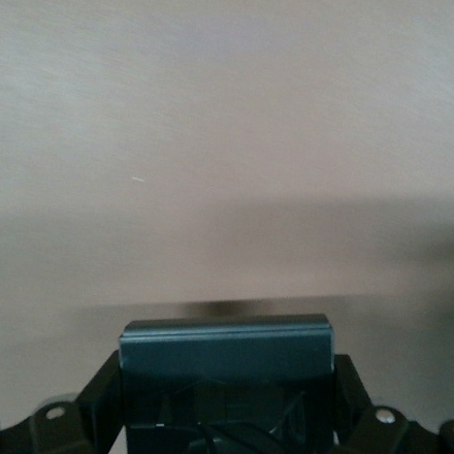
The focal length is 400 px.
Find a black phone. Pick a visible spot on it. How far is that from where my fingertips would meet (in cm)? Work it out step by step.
Where the fingertips would meet: at (235, 368), depth ≈ 16.4 cm
Black phone: at (226, 362), depth ≈ 13.5 cm
Forward = object depth − fingertip depth = 13.5 − 16.4 = -2.9 cm
Right of the fingertips ≈ -0.1 cm
Down from the fingertips ≈ -1.3 cm
Distance = √(forward² + right² + down²) = √((-2.9)² + (-0.1)² + (-1.3)²) = 3.2 cm
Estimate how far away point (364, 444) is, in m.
0.096
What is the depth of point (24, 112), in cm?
16.6
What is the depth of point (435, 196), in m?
0.183
